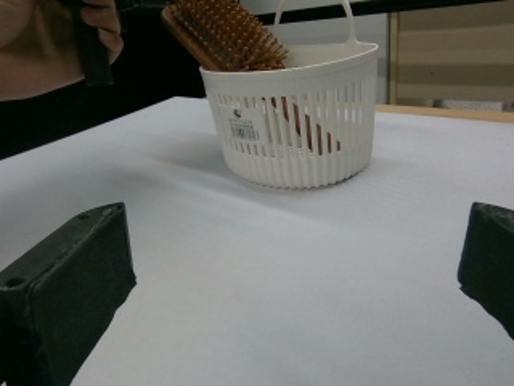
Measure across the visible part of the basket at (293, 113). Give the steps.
Actual size ≈ 14.2 cm
Edges: (222, 147), (374, 75)
Size in the image = sqrt((374 - 222)^2 + (147 - 75)^2) = 168 px
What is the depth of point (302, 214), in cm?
26.7
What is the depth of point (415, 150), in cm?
33.8
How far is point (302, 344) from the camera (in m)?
0.168
